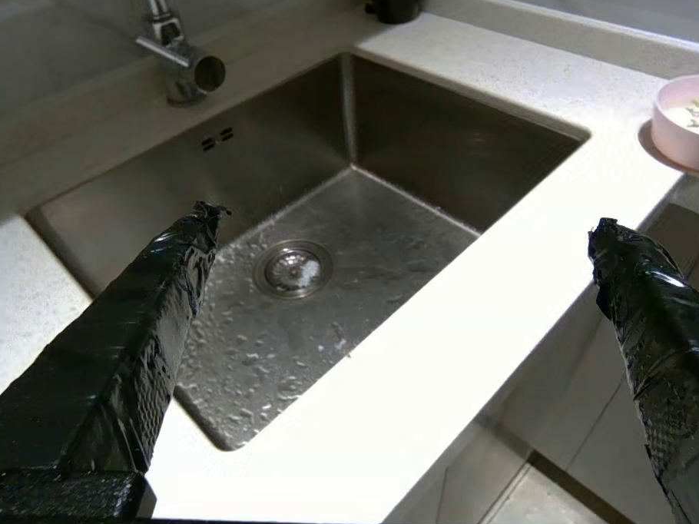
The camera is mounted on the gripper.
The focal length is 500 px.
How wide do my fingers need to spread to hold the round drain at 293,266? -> About 112 mm across.
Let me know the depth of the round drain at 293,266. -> Estimated at 738 mm.
